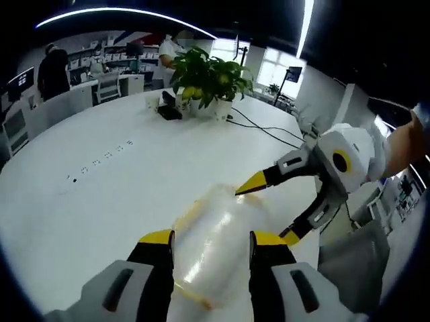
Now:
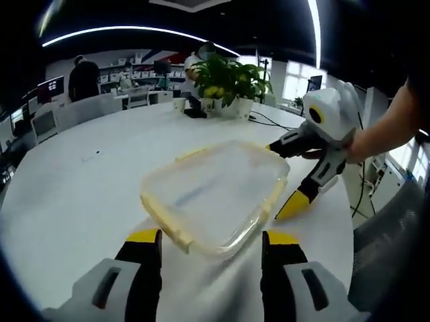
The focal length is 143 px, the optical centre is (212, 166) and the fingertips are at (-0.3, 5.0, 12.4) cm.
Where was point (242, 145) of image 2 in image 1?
[229, 189]
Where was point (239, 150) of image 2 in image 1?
[226, 195]
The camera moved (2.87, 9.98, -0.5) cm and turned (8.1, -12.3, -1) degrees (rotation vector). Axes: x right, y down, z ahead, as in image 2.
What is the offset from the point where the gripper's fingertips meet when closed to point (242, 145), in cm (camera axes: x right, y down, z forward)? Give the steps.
Match in image 1: (229, 189)
Lens distortion: small
Corrected for the turn = (229, 189) rotated by (-8.1, 12.3, 1) degrees = (262, 213)
Disparity in y = 213 - 145 = 68 px
Pixels from centre = 213 - 166 = 47 px
Depth = (focal length · move down - pixels from centre · move ahead) / disparity = (143 · 9.98 - 47 · (-0.5)) / 68 = (1427.14 - (-23.5)) / 68 = 1450.64 / 68 = 21.3 cm
Right of the camera = (x - centre x) · depth / focal length = (242 - 212) · 21.3 / 143 = 4.5 cm
Down from the camera = (y - centre y) · depth / focal length = (145 - 166) · 21.3 / 143 = -3.1 cm
Offset = (right, down, depth) - fingertips = (4.5, -3.1, 21.3) - (-0.3, 5.0, 12.4) = (4.8, -8.1, 8.9) cm
Between the fingers? no
